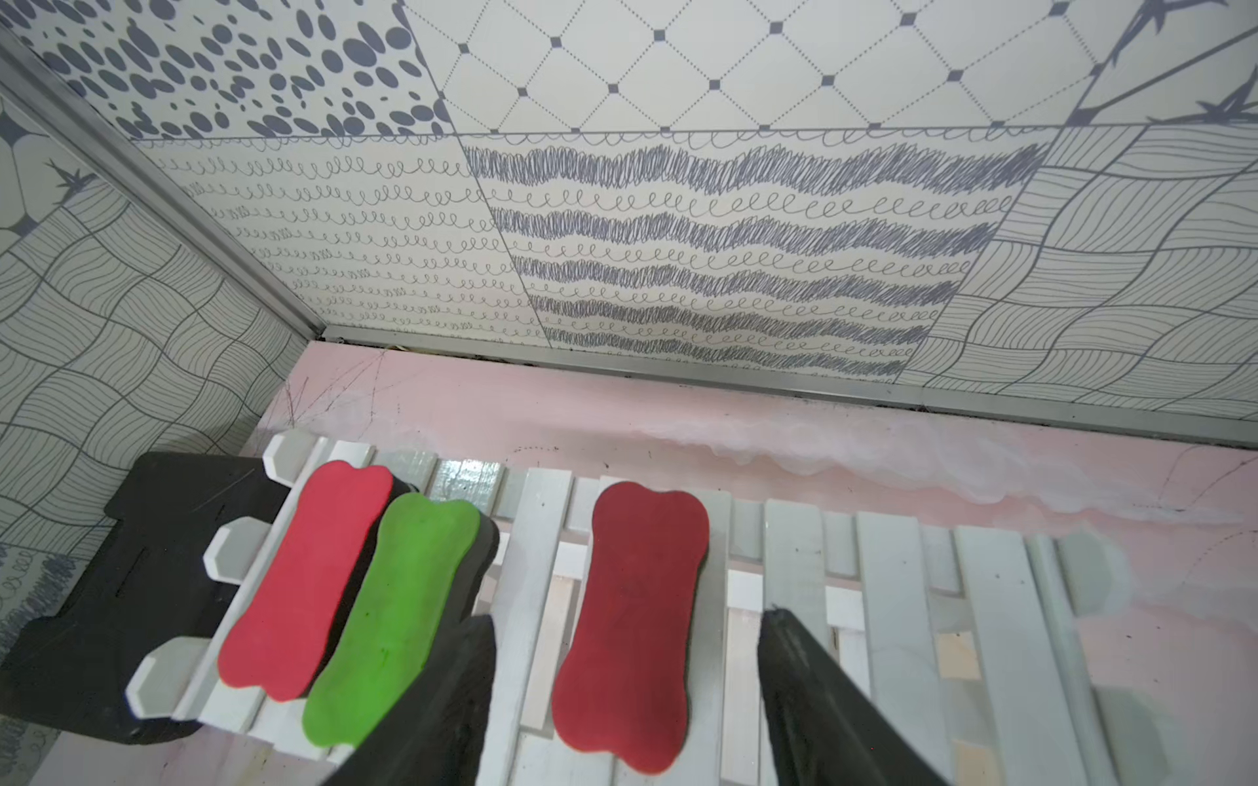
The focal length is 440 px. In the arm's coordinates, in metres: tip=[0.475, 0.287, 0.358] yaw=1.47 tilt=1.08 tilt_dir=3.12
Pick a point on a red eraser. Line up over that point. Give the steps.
Red eraser: pixel (618, 699)
Where the gripper would land: (644, 656)
Offset right in the picture ~ -0.007 m
Offset up in the picture ~ -0.010 m
Picture right, in the arm's axes = (cos(yaw), sin(yaw)) = (cos(1.47), sin(1.47)) = (0.101, 0.995)
Picture up, in the arm's axes = (-sin(yaw), cos(yaw)) = (-0.995, 0.101)
Move = offset right * picture right + offset up * picture up = -0.007 * (0.101, 0.995) + (-0.010) * (-0.995, 0.101) = (0.009, -0.008) m
New position = tip + move = (0.475, 0.287) + (0.009, -0.008) = (0.484, 0.279) m
Length of the move = sqrt(0.009**2 + (-0.008)**2) = 0.012 m
Lined up already (within 0.02 m)? 0.012 < 0.02, so yes
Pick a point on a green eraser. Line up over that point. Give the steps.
Green eraser: pixel (439, 542)
Where the gripper would land: (644, 656)
Offset right in the picture ~ -0.068 m
Offset up in the picture ~ 0.030 m
Picture right, in the arm's axes = (cos(yaw), sin(yaw)) = (cos(1.47), sin(1.47)) = (0.101, 0.995)
Picture up, in the arm's axes = (-sin(yaw), cos(yaw)) = (-0.995, 0.101)
Move = offset right * picture right + offset up * picture up = -0.068 * (0.101, 0.995) + 0.030 * (-0.995, 0.101) = (-0.037, -0.065) m
New position = tip + move = (0.475, 0.287) + (-0.037, -0.065) = (0.438, 0.222) m
Length of the move = sqrt((-0.037)**2 + (-0.065)**2) = 0.075 m
Lined up already (within 0.02 m)? 0.075 >= 0.02, so no
